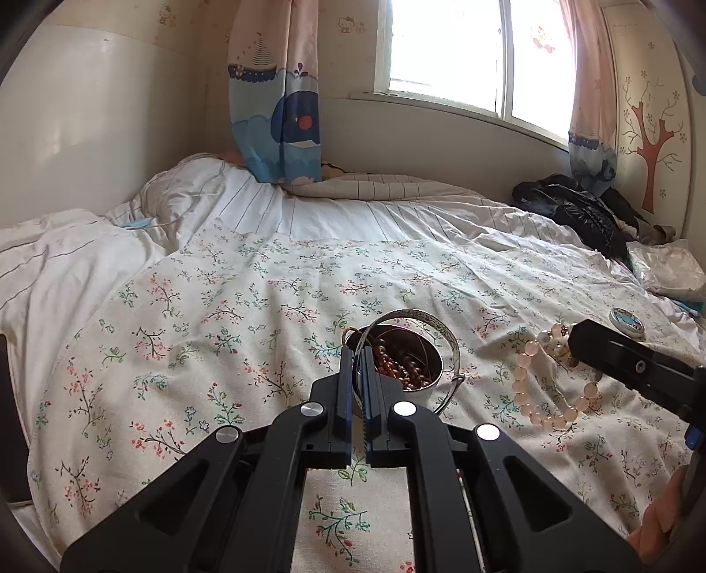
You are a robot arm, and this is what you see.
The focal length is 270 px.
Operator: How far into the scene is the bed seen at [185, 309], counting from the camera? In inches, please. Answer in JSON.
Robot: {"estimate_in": 13}
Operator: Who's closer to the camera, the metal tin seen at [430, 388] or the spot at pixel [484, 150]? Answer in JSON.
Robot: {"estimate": "metal tin seen at [430, 388]"}
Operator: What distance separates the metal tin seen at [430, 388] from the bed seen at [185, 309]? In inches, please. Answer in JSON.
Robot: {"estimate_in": 13}
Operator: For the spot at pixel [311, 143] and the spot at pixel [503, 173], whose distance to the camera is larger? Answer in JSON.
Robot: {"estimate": "spot at pixel [503, 173]"}
